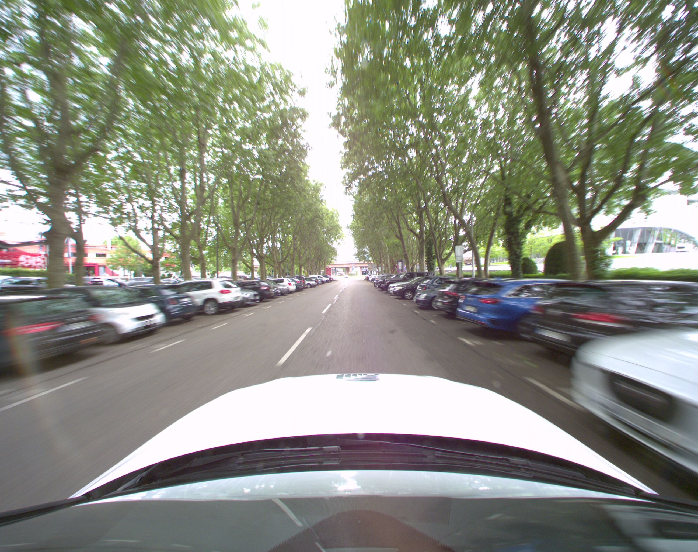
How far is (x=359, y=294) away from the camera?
68.0 feet

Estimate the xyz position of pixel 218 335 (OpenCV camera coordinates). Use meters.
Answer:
(-3.75, 1.68, 7.24)

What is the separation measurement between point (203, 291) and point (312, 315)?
543cm

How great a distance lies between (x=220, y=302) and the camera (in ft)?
38.3

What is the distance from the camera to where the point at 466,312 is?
694 cm

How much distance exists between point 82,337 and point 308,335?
15.0 feet

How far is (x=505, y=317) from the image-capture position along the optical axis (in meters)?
6.09

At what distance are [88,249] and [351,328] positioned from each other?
85.6 metres

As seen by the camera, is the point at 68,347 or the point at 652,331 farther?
the point at 68,347

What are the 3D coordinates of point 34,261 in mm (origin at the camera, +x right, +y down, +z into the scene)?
(-40260, -1653, 32899)

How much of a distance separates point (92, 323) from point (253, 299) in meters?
8.94

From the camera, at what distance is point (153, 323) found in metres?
7.65

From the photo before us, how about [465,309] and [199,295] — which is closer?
[465,309]

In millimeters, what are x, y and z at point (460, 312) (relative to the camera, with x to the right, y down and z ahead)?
(2945, 1023, 7185)

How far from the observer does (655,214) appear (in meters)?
17.8

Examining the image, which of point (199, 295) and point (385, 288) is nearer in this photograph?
point (199, 295)

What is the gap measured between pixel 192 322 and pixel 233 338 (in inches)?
174

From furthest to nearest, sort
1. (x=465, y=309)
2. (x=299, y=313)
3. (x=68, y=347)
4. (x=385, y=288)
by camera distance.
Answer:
(x=385, y=288) → (x=299, y=313) → (x=465, y=309) → (x=68, y=347)

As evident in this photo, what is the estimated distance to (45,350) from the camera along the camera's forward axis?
4719mm

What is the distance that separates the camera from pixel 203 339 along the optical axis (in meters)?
6.89

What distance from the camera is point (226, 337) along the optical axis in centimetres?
703

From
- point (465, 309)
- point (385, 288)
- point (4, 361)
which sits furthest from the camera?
point (385, 288)

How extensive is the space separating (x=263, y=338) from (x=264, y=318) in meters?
3.66
